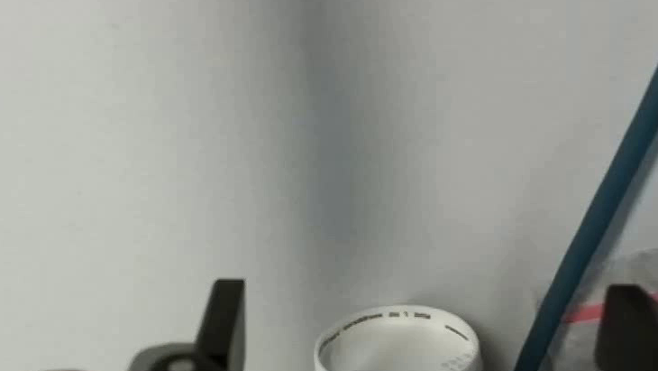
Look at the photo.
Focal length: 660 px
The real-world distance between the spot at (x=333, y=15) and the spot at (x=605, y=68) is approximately 3.7 inches.
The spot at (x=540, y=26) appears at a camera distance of 8.8 inches.
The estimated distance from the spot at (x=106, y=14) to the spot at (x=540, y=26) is 5.5 inches.
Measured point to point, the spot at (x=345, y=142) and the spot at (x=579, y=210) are 3.7 inches apart.
